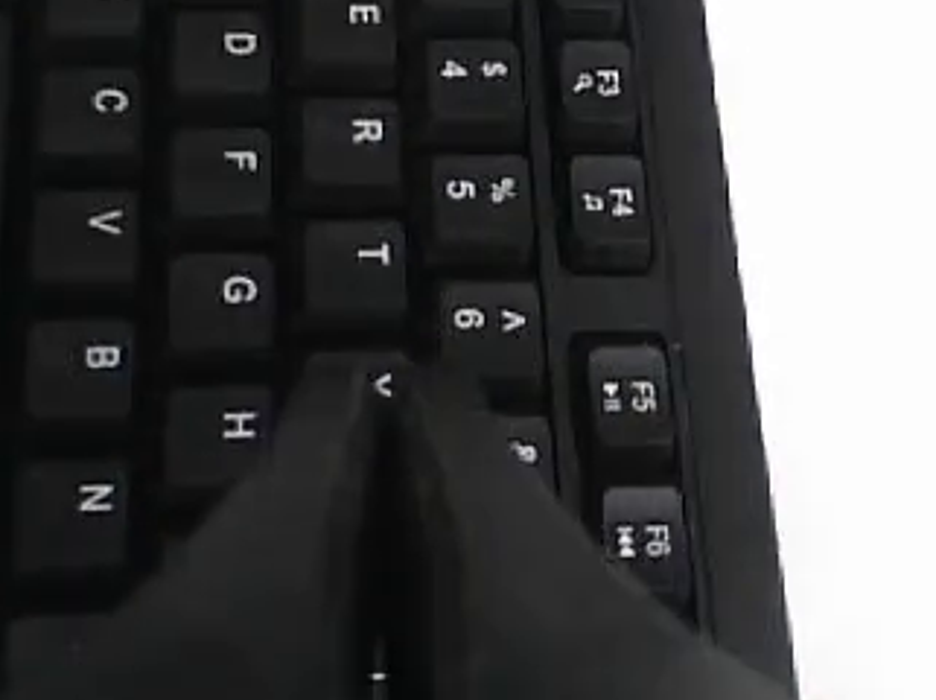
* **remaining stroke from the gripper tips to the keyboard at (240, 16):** 10.9cm
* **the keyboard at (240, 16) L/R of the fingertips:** Left
